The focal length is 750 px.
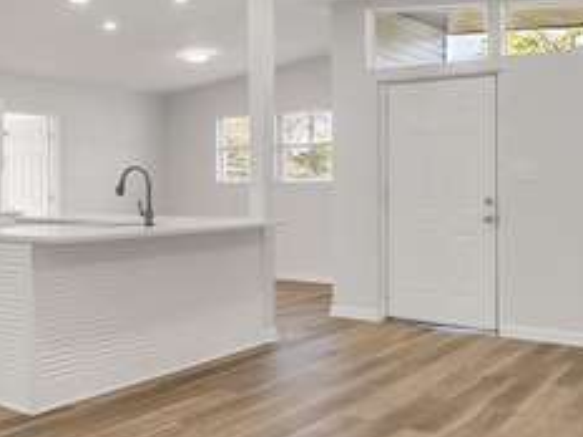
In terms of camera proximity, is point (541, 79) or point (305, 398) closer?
point (305, 398)

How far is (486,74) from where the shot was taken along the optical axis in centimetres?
627

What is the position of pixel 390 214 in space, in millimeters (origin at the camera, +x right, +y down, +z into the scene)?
(830, -48, 6780)

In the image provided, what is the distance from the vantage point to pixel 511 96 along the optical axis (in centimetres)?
616

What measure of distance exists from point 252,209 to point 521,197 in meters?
2.10

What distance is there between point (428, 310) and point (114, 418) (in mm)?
3453

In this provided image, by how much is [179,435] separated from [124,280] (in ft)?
3.69

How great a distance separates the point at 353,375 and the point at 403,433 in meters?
1.08

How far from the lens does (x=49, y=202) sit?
9.52m

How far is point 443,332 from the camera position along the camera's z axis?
20.7ft

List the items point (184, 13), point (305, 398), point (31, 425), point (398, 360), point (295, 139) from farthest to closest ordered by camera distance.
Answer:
1. point (295, 139)
2. point (184, 13)
3. point (398, 360)
4. point (305, 398)
5. point (31, 425)

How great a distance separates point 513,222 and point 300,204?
3.77 meters

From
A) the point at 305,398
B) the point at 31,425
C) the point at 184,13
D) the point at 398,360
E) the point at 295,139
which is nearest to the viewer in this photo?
the point at 31,425

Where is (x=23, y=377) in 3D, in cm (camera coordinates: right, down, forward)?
(-143, 84, 389)

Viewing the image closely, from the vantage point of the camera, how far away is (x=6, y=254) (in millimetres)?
3961

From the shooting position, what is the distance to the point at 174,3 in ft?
21.6

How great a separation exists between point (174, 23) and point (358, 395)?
14.4ft

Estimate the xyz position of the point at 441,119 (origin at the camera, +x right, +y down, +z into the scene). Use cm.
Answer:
(121, -84, 646)

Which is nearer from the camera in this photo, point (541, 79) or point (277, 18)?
point (541, 79)

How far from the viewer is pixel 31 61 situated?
326 inches

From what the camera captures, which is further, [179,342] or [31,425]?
[179,342]

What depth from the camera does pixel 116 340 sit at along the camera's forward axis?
4388 millimetres

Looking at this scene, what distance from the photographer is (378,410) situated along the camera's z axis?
4188 mm
